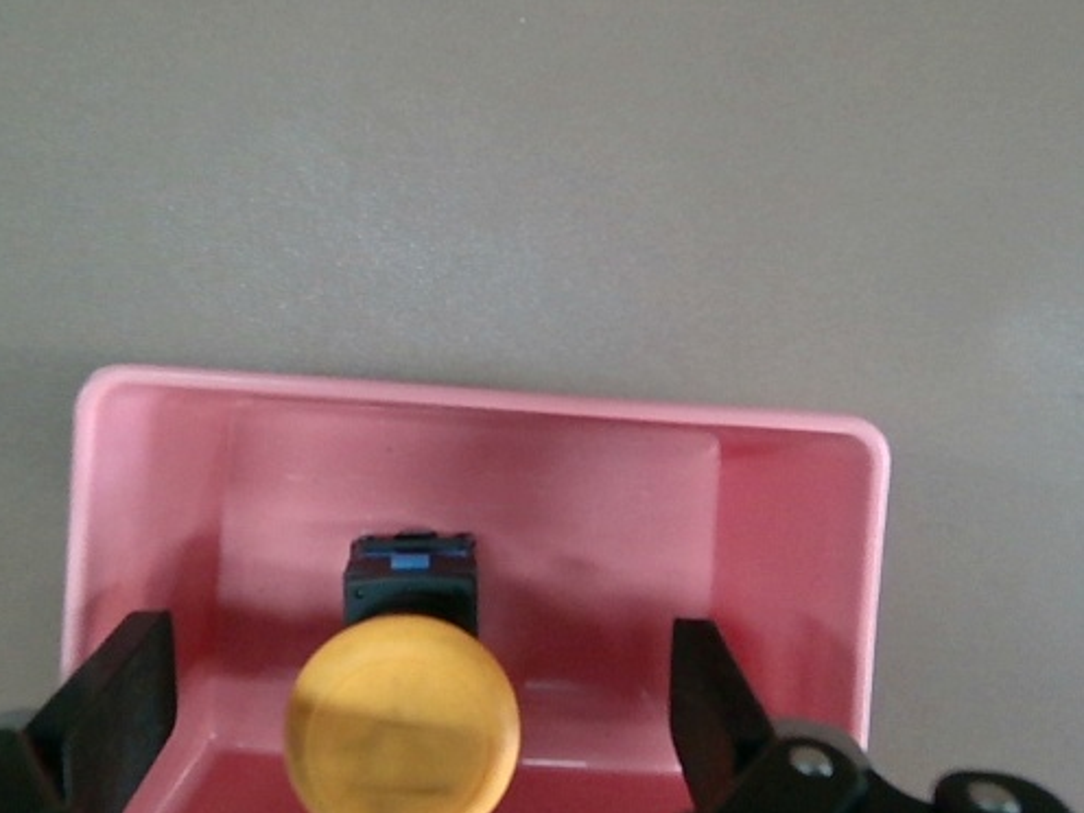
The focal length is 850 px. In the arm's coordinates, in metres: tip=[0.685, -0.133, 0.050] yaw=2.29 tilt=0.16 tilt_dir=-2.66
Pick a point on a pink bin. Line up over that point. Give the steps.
Pink bin: pixel (226, 486)
Where the gripper would land: (430, 639)
Offset right in the image ≈ -0.053 m
Offset up in the image ≈ 0.023 m
Image right, in the arm's axes = (cos(yaw), sin(yaw)) = (cos(2.29), sin(2.29)) = (-0.659, 0.752)
Image up, in the arm's axes = (-sin(yaw), cos(yaw)) = (-0.752, -0.659)
Move = offset right × image right + offset up × image up = -0.053 × (-0.659, 0.752) + 0.023 × (-0.752, -0.659) = (0.018, -0.055) m
New position = tip + move = (0.685, -0.133) + (0.018, -0.055) = (0.703, -0.188) m
Distance to move = √(0.018² + (-0.055)²) = 0.058 m
Lined up to begin with (within 0.02 m)? 0.058 ≥ 0.02, so no
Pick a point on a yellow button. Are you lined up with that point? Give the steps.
Yellow button: pixel (401, 711)
Where the gripper would land: (430, 639)
Offset right in the image ≈ -0.004 m
Offset up in the image ≈ -0.003 m
Image right, in the arm's axes = (cos(yaw), sin(yaw)) = (cos(2.29), sin(2.29)) = (-0.659, 0.752)
Image up, in the arm's axes = (-sin(yaw), cos(yaw)) = (-0.752, -0.659)
Move = offset right × image right + offset up × image up = -0.004 × (-0.659, 0.752) + (-0.003) × (-0.752, -0.659) = (0.005, -0.001) m
New position = tip + move = (0.685, -0.133) + (0.005, -0.001) = (0.690, -0.134) m
Distance to move = √(0.005² + (-0.001)²) = 0.005 m
Lined up (within 0.02 m)? 0.005 < 0.02, so yes
